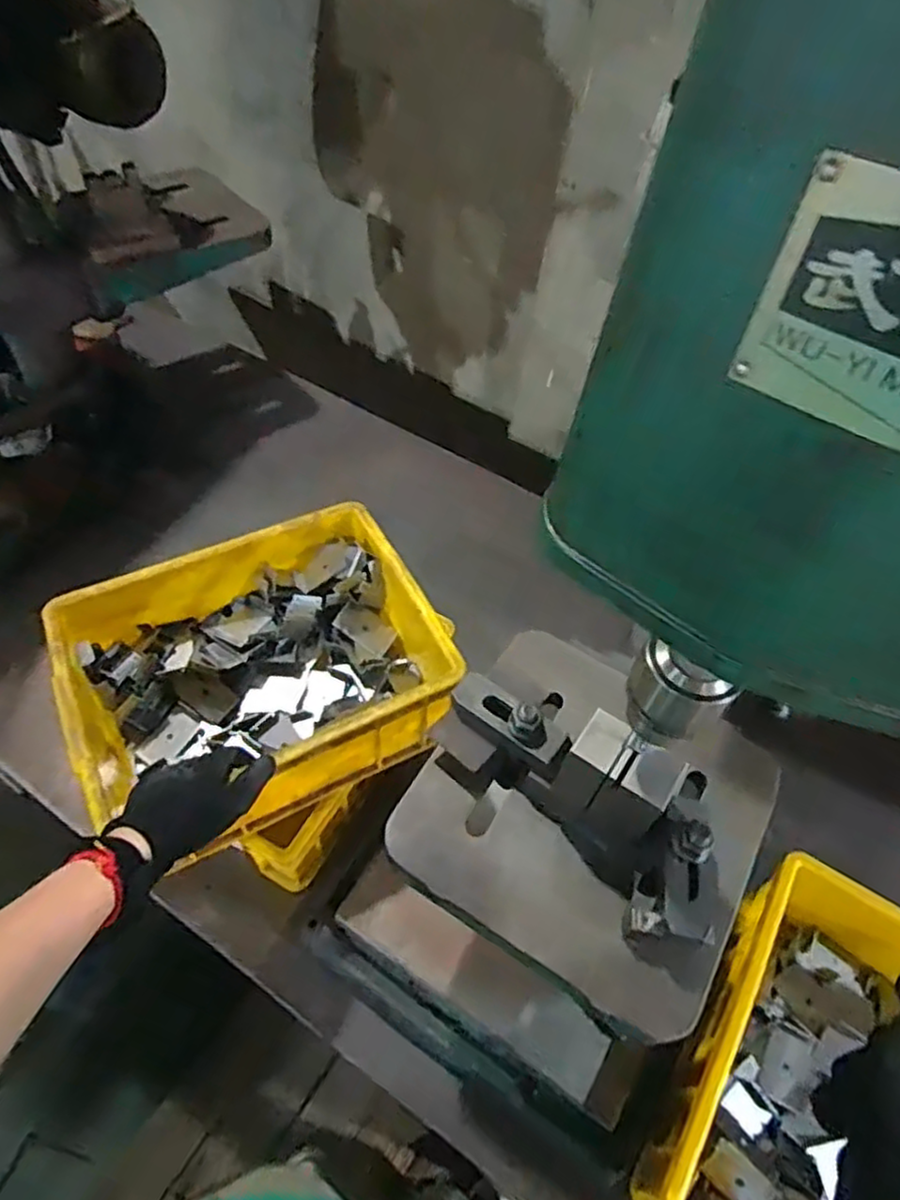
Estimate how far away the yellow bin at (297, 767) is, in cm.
69.4
